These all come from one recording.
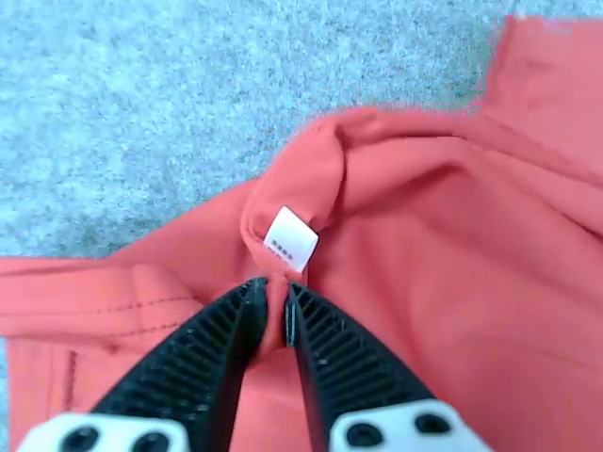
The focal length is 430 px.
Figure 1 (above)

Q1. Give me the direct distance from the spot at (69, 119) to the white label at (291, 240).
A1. 0.085 m

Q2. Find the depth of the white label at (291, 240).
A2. 0.136 m

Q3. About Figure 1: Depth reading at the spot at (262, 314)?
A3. 0.126 m

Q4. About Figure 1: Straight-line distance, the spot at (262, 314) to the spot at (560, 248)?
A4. 0.101 m

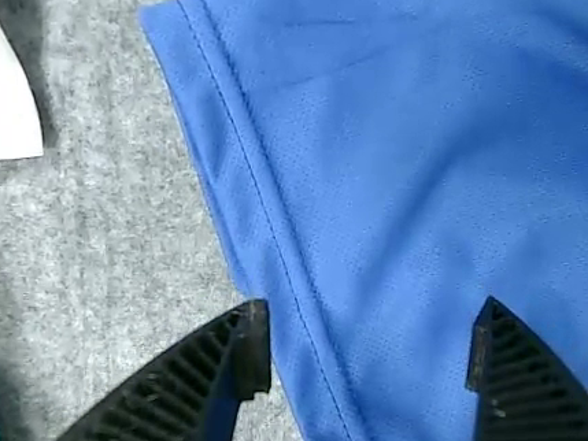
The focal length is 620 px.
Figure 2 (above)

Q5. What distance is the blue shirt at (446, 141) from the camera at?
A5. 0.188 m

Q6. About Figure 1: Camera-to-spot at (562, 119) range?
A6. 0.145 m

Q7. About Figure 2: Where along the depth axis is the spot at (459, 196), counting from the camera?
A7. 0.192 m

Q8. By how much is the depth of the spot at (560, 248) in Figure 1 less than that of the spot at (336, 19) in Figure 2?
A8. 0.039 m

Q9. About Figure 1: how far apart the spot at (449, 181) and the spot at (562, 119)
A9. 0.044 m

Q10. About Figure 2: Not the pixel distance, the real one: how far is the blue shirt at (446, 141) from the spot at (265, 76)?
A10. 0.058 m

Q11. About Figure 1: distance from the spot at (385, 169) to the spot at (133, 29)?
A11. 0.097 m

